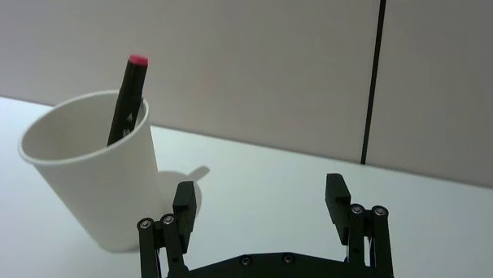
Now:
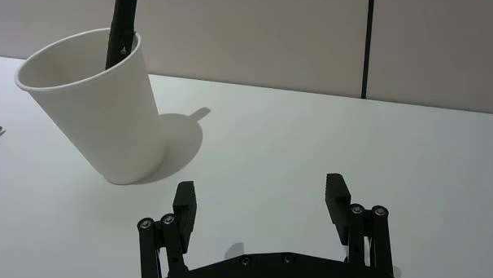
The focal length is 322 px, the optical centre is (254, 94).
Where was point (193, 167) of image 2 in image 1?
hidden
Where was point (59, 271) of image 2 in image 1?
out of view
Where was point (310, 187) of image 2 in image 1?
hidden
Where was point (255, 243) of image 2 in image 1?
out of view
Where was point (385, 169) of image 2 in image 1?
hidden
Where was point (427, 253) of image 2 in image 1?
out of view
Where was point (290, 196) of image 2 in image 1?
hidden
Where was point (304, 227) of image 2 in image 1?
out of view
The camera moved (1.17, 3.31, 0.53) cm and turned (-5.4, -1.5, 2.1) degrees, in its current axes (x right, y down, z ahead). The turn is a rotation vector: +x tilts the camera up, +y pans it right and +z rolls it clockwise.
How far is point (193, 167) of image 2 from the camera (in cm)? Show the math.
In image 1: hidden, so can't triangulate
Depth by eye ≈ 30.3 cm
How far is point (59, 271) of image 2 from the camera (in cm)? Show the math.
In image 1: out of view, so can't triangulate
Depth by eye ≈ 25.8 cm
